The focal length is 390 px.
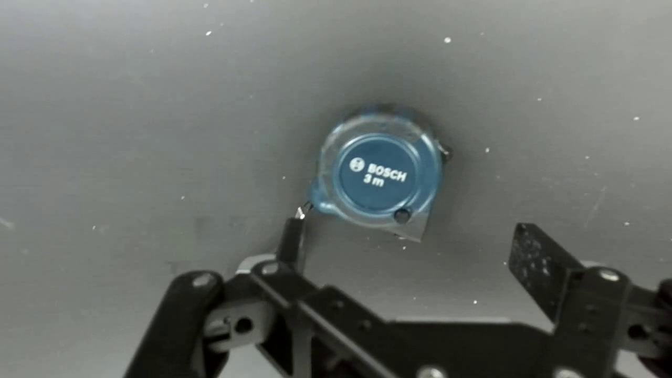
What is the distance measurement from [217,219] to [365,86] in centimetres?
12.1

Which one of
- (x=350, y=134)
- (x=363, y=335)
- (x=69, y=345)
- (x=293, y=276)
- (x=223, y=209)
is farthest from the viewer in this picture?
(x=69, y=345)

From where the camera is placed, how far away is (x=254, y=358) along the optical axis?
274 mm

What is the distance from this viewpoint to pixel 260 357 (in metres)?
0.27

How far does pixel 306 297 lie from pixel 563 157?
0.17m

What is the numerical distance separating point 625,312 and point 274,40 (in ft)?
0.60

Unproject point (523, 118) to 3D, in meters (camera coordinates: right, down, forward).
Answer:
(0.095, -0.037, 0.197)

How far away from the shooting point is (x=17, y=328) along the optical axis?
29.2cm

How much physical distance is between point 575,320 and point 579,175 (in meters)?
0.14

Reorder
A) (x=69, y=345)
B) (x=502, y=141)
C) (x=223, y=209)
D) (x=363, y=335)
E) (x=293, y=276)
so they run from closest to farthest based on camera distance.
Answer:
(x=363, y=335) < (x=293, y=276) < (x=502, y=141) < (x=223, y=209) < (x=69, y=345)

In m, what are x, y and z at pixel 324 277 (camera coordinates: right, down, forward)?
(-0.009, 0.055, 0.245)

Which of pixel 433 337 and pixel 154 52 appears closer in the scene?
pixel 433 337

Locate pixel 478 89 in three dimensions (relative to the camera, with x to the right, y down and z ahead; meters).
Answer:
(0.071, -0.051, 0.195)

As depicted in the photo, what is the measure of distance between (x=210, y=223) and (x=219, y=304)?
14.6 cm

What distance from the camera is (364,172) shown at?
0.595ft

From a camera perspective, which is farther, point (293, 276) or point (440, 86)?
point (440, 86)

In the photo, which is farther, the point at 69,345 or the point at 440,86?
the point at 69,345

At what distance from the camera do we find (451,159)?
209 millimetres

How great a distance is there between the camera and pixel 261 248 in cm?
24.3

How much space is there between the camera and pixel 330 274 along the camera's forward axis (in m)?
0.24

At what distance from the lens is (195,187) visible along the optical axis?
0.23m

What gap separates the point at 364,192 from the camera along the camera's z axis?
0.18m

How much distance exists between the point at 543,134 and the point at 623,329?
5.27 inches
